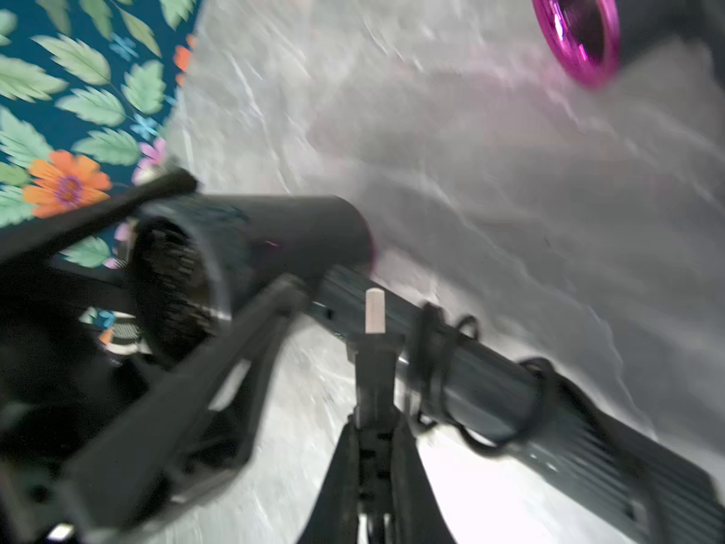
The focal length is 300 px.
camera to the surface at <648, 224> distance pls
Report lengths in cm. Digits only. 15.2
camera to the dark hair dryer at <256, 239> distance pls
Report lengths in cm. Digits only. 13.4
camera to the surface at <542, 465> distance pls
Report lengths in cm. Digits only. 10.3
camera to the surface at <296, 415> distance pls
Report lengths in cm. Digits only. 26.2
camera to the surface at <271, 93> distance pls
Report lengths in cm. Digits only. 33.4
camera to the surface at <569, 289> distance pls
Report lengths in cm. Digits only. 16.7
